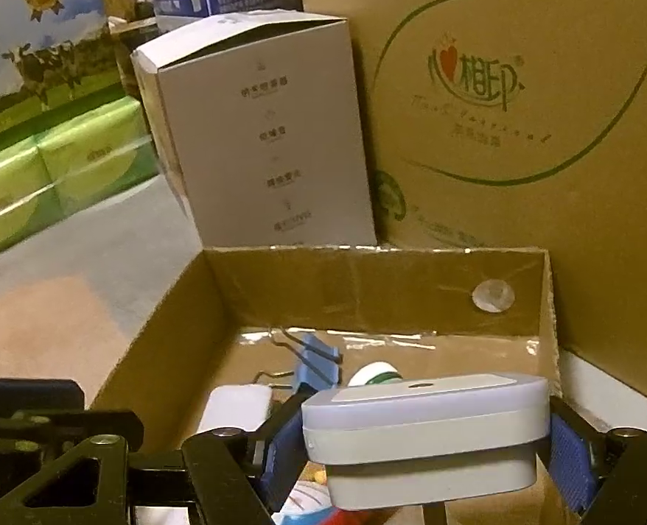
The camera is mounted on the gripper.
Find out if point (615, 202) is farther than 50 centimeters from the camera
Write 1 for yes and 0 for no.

0

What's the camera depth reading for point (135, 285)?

45.5 centimeters

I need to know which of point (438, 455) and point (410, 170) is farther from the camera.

Point (410, 170)

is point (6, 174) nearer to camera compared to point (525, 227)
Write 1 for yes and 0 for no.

0

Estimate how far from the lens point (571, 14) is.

20.5 centimeters

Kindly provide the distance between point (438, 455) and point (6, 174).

59.4 centimeters

